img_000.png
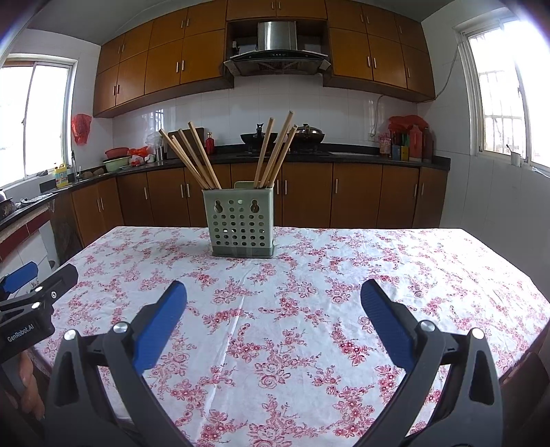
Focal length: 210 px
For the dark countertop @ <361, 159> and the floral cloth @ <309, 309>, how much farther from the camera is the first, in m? 1.17
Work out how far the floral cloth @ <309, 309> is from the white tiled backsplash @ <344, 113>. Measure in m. 2.06
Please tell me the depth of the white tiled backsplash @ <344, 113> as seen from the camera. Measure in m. 1.81
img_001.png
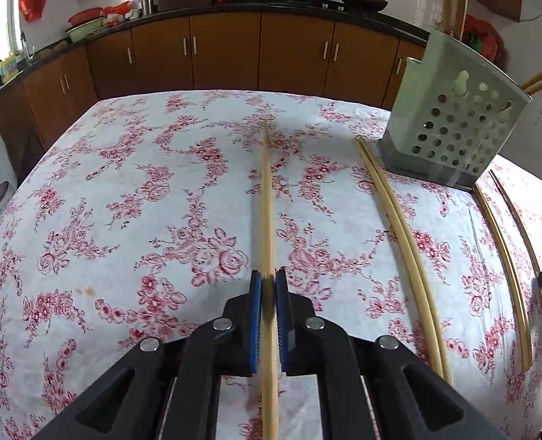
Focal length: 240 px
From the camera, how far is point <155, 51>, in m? 0.97
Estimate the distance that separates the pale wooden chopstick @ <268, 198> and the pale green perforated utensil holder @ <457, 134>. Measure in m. 0.18
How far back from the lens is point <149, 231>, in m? 0.14
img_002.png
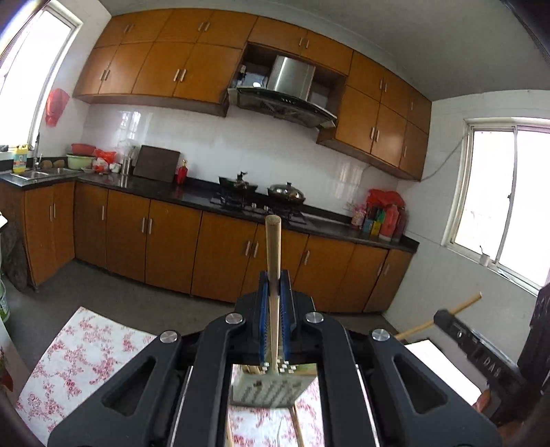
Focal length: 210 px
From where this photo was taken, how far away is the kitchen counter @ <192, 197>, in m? 1.42
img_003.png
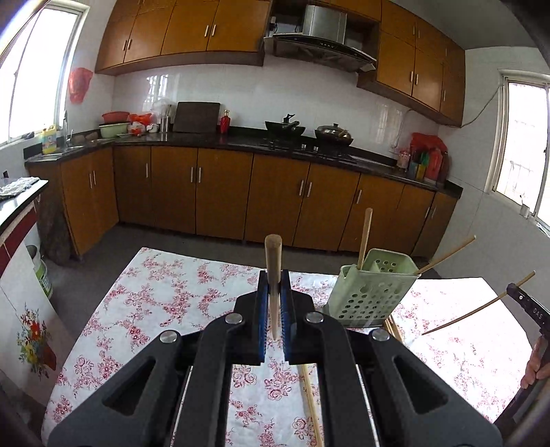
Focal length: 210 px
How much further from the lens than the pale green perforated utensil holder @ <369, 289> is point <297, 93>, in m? 1.31
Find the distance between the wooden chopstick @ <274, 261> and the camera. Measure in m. 0.10
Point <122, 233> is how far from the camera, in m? 1.43
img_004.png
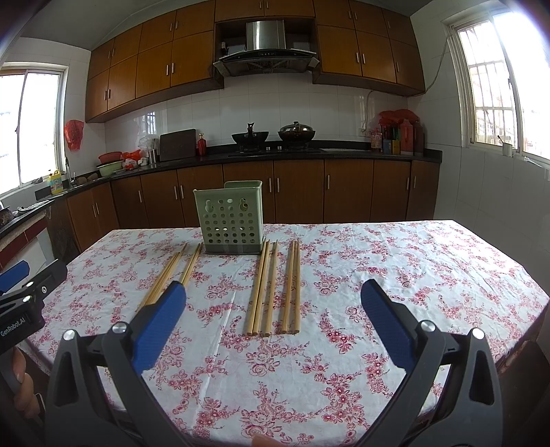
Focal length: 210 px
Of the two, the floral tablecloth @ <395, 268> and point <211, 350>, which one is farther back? floral tablecloth @ <395, 268>
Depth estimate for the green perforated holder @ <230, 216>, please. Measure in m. 0.40
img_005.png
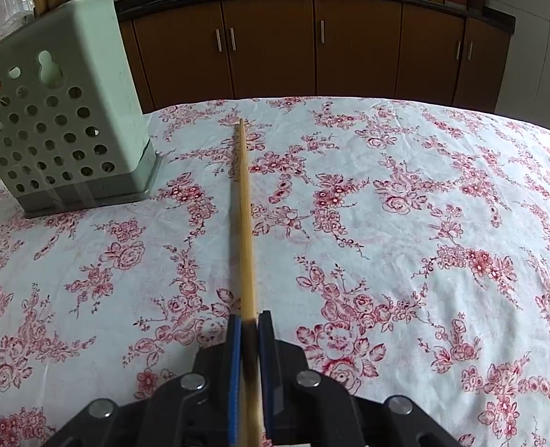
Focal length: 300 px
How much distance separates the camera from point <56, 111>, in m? 0.13
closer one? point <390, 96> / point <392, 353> point <392, 353>
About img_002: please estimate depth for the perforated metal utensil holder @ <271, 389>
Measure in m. 0.28
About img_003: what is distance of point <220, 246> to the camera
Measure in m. 1.57
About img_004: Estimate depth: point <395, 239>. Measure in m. 0.46
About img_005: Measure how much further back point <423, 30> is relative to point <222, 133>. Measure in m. 0.81
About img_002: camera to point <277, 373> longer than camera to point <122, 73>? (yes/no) no
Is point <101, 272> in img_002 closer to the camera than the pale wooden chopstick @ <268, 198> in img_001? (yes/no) no
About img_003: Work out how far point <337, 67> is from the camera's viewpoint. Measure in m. 1.47
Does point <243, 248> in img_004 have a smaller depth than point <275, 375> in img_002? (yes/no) no
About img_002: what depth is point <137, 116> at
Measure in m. 1.53
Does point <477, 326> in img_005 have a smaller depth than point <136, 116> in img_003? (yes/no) yes
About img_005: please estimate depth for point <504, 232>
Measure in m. 0.17
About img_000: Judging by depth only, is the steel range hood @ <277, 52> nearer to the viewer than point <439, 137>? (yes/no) yes
